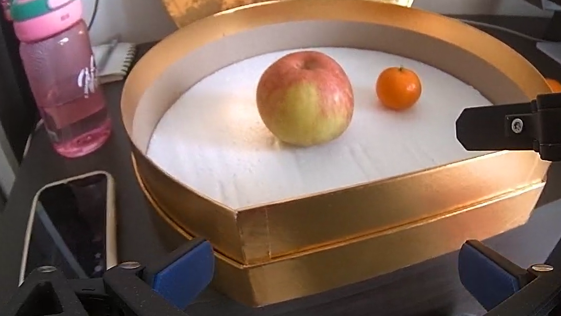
If an ultrasonic sensor beside the lens pinged both, which echo would return last: the apple or the spiral notebook? The spiral notebook
Suppose the camera were aimed squarely at the apple. Which way, right or left, should it pan to center the spiral notebook? Left
In a Ken Burns effect going from the spiral notebook to the apple, does the view drift left or right? Right
If the two objects were actually the same size, which would look bigger in the image, the spiral notebook or the apple? The apple
